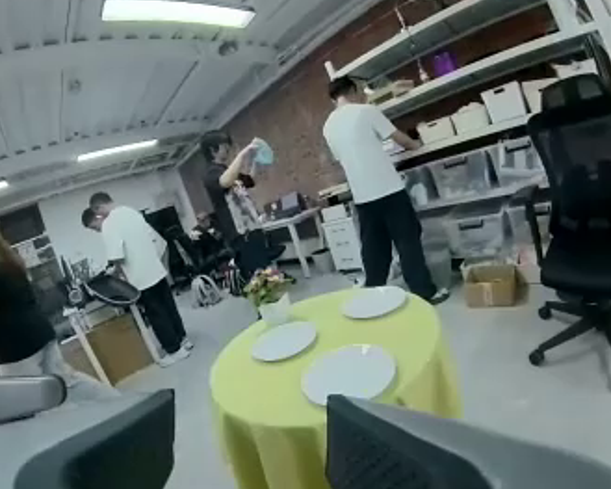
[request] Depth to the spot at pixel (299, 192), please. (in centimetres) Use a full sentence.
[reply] The z-distance from the camera to the spot at pixel (299, 192) is 371.0cm.
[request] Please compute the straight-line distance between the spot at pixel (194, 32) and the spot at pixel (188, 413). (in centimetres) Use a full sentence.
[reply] Measured point to point, the spot at pixel (194, 32) and the spot at pixel (188, 413) are 323.0cm apart.
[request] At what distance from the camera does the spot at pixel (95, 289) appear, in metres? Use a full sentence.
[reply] The spot at pixel (95, 289) has a depth from the camera of 1.659m.
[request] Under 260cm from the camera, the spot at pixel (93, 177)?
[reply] No.
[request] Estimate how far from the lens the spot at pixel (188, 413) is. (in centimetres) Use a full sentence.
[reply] From where the picture was taken, the spot at pixel (188, 413) is about 135.5cm away.
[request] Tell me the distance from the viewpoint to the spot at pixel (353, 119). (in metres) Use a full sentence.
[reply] The spot at pixel (353, 119) has a depth from the camera of 1.761m.
